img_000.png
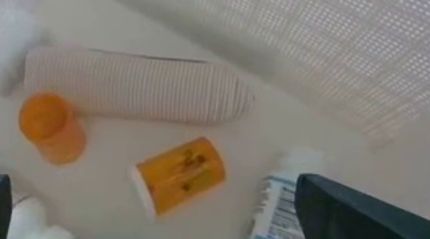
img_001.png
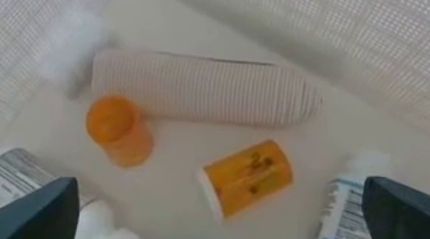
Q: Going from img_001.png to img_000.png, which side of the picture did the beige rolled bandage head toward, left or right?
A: left
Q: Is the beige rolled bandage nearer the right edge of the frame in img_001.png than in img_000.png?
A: yes
